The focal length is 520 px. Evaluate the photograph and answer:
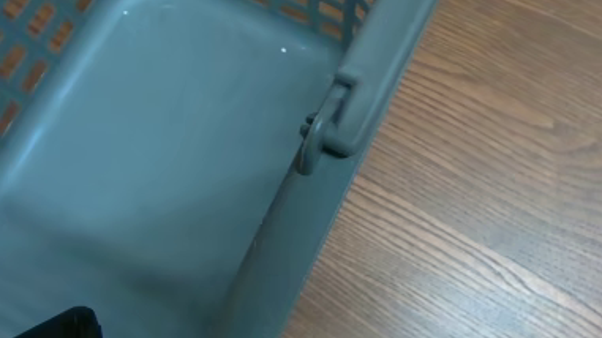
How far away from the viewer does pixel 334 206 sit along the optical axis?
13.6 cm

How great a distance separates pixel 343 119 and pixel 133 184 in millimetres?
306

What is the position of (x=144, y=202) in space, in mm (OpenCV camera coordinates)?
(-116, 25, 404)

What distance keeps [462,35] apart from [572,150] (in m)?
0.14

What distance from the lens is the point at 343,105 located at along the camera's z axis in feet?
0.45

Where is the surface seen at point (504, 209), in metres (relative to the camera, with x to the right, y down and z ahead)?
(0.163, 0.032, 0.394)

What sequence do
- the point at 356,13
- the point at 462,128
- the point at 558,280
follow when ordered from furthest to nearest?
the point at 462,128 > the point at 558,280 > the point at 356,13

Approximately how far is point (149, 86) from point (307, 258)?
0.33 metres

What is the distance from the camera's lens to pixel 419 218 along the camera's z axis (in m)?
0.40

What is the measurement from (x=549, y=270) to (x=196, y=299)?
26.6 centimetres

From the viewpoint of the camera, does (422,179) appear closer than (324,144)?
No

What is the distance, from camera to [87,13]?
0.42m

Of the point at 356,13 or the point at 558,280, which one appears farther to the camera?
the point at 558,280

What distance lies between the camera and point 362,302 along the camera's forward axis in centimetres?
39.1

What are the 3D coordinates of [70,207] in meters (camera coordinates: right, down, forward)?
(-0.170, 0.029, 0.408)

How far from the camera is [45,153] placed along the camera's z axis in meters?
0.42

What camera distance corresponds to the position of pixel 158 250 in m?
0.39

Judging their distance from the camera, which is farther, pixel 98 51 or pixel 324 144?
pixel 98 51

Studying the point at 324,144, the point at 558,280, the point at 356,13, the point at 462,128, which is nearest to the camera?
the point at 324,144

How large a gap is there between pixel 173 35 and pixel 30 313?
0.23 meters

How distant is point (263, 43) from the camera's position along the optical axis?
0.42m

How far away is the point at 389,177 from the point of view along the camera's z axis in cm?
41.2

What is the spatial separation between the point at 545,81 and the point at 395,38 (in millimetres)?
335
